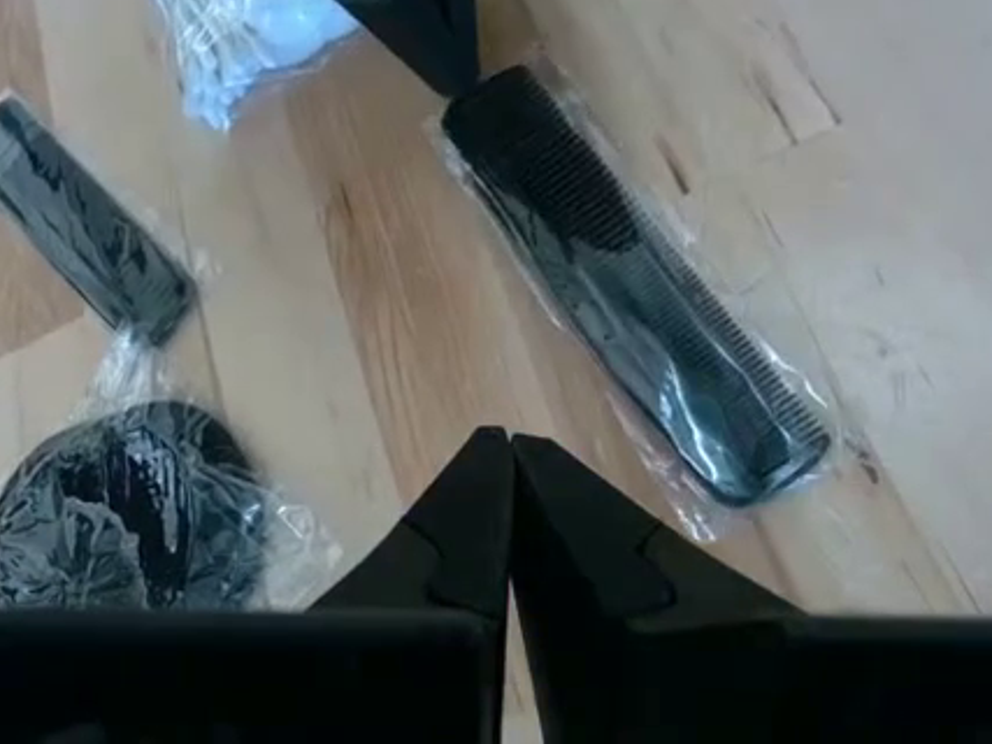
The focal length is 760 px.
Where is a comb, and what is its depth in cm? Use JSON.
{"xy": [693, 370], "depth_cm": 17.2}
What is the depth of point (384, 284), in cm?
20.6
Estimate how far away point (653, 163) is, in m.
0.187
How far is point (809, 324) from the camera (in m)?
0.166
